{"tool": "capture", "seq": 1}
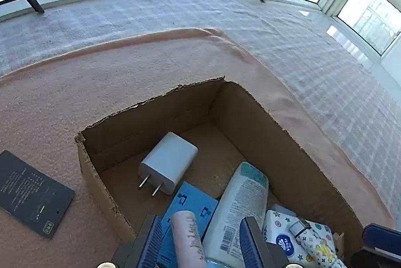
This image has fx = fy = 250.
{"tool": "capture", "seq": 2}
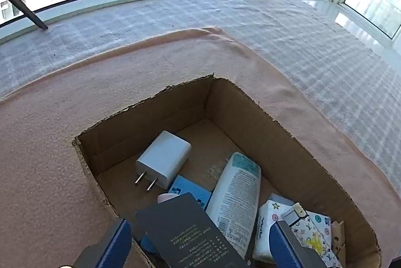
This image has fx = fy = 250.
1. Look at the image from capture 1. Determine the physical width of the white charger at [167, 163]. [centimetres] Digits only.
3.6
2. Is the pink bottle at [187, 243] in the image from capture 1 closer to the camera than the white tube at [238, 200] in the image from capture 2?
yes
